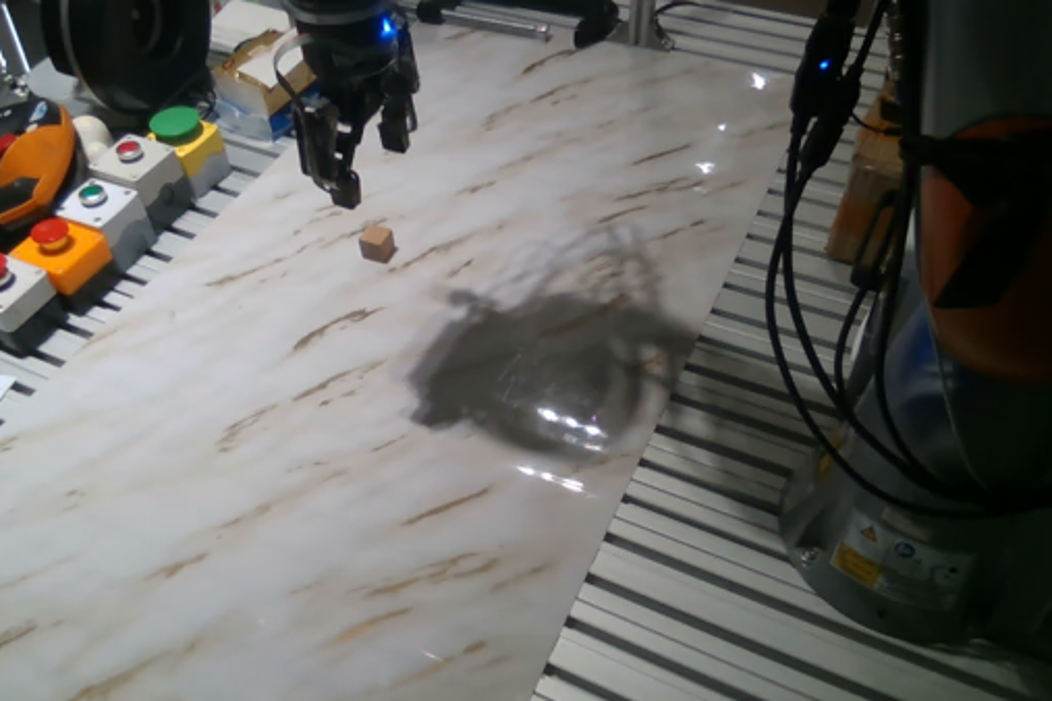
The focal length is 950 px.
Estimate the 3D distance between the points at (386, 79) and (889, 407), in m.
0.47
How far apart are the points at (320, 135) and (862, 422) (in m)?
0.46
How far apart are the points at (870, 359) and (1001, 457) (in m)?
0.11
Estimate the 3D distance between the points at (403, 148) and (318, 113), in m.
0.14
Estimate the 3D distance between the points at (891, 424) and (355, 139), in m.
0.47
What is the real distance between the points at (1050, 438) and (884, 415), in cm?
10.7
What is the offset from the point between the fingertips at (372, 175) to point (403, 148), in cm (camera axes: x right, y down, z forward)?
2.6, -2.9, 2.0
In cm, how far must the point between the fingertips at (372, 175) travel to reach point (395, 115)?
5.7
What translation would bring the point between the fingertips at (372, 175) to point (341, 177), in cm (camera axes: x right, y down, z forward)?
-1.8, 1.4, -5.7
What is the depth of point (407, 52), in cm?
81.5
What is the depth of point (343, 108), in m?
0.76
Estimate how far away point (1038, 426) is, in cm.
65.2
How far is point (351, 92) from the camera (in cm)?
76.0
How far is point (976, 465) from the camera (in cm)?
65.6
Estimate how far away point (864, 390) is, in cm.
70.9
